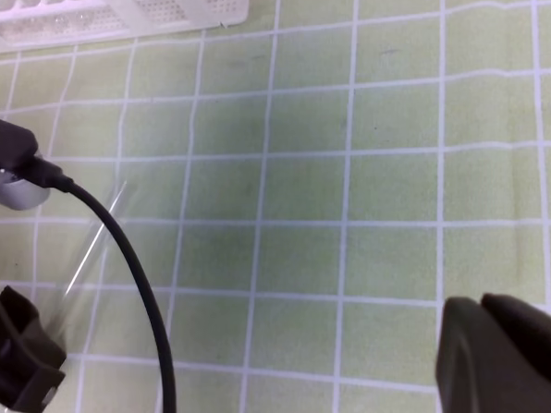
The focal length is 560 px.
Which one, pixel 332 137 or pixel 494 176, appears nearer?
pixel 494 176

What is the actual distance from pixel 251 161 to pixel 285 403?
13.2 centimetres

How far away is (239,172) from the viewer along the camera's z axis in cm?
32.0

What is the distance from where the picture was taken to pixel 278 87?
0.328 meters

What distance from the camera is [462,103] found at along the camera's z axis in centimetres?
29.4

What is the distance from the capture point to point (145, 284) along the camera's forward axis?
1.043 ft

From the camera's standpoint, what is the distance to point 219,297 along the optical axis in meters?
0.303

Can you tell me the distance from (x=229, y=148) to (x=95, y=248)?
0.327ft

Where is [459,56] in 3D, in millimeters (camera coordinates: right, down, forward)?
(97, -78, 301)

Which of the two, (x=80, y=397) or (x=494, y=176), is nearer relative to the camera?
(x=494, y=176)

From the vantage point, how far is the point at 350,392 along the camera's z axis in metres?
0.271

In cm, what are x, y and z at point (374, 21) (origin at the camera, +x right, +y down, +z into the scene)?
(5.6, -10.4, 32.2)

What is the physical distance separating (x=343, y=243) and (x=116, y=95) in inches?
6.95

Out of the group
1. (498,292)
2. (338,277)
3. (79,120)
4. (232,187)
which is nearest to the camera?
(498,292)

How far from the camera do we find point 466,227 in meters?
0.277

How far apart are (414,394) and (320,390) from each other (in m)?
0.045

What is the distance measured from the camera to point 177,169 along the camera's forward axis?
0.332 meters

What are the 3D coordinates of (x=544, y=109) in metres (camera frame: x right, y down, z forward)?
(0.132, -0.047, 0.282)

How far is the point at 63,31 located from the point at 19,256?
0.151 meters

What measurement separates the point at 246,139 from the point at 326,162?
5.0 centimetres

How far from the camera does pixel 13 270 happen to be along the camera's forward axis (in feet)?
1.129

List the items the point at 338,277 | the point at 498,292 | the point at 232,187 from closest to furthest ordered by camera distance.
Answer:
the point at 498,292 → the point at 338,277 → the point at 232,187

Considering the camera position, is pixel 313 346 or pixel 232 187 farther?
pixel 232 187
